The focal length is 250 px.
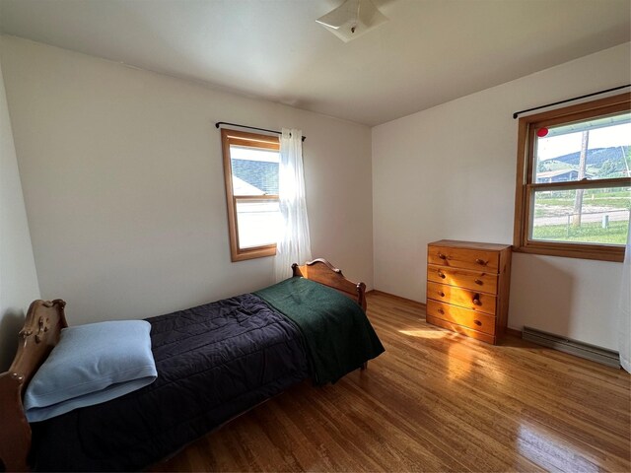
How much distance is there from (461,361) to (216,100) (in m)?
3.16

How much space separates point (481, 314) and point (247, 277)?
2.31 meters

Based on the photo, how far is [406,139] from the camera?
3189 millimetres

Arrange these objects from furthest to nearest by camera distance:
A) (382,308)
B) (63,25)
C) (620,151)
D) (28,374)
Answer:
1. (382,308)
2. (620,151)
3. (63,25)
4. (28,374)

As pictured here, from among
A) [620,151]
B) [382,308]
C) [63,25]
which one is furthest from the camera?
[382,308]

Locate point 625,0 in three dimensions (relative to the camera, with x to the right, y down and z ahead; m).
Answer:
(1.76, -1.34, 1.41)

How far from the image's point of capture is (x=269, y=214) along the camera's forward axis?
8.87ft

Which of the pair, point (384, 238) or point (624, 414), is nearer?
point (624, 414)

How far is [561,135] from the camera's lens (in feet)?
7.26

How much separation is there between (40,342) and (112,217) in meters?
0.91

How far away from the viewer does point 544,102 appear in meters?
2.19

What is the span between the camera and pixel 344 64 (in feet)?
6.38

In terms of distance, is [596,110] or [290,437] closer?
[290,437]

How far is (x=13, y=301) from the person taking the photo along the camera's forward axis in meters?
1.29

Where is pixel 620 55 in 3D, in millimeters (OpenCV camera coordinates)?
(2257, -1338, 1837)

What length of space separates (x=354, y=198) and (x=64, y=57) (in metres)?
2.91

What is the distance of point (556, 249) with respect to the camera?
223 centimetres

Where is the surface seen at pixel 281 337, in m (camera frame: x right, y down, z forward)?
(-0.23, 0.67, 1.64)

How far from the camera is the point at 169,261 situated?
2088mm

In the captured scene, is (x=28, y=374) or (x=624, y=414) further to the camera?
(x=624, y=414)

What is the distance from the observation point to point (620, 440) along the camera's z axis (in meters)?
1.38

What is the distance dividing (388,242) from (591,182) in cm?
201

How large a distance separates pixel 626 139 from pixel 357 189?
2.39 m
